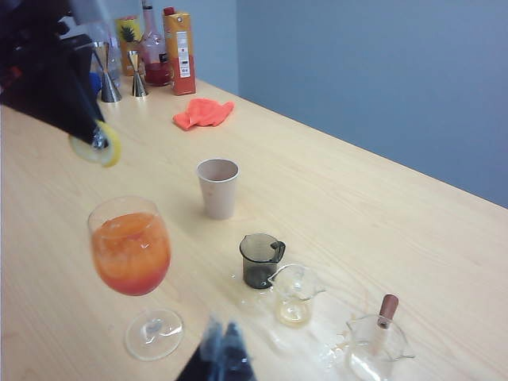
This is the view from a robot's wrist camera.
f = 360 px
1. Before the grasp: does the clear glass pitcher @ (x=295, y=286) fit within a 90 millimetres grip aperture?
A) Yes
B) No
A)
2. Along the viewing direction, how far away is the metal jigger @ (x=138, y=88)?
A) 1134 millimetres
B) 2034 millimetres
A)
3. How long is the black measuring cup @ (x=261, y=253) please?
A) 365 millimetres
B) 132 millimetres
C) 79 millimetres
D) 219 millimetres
C)
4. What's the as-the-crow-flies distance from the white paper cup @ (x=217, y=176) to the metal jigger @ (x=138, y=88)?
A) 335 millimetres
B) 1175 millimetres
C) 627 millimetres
C)
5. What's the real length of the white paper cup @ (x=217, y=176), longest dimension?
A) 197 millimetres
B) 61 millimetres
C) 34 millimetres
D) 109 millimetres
D)
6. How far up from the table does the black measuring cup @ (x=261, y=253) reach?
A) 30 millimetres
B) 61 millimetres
B)
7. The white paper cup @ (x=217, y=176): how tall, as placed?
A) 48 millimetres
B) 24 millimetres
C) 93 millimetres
C)
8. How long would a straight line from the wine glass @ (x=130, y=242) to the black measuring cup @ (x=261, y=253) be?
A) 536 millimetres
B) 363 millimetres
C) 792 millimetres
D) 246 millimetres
D)
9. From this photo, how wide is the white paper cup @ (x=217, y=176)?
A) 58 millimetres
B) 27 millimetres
A)
